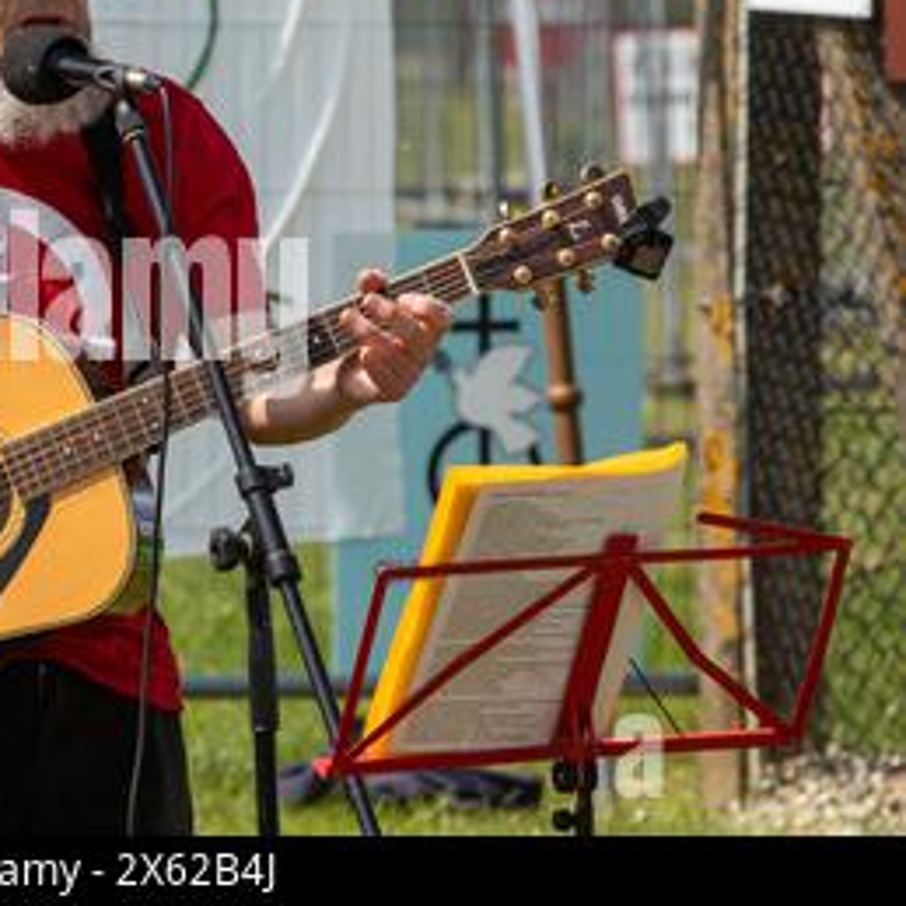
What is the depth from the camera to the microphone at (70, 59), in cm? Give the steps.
Edges: (4, 86), (159, 76)
Actual size across the view: about 19.6 cm
Size in pixels = sqrt((159 - 4)^2 + (86 - 76)^2) = 155 px
Focal length: about 5750 px
Distance = focal length * actual size / size in pixels = 5750 * 19.6 / 155 = 727.1 cm
